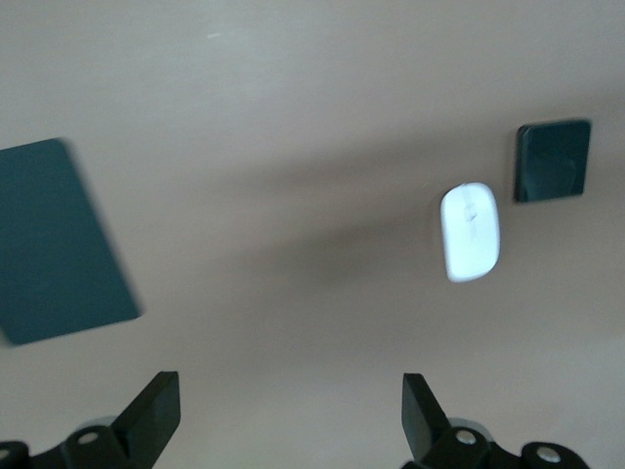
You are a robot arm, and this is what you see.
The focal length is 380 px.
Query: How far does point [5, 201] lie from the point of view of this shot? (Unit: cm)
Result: roughly 38.0 centimetres
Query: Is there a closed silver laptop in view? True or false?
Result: false
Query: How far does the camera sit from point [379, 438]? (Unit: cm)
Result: roughly 53.6 centimetres
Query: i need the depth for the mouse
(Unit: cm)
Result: roughly 41.7 centimetres
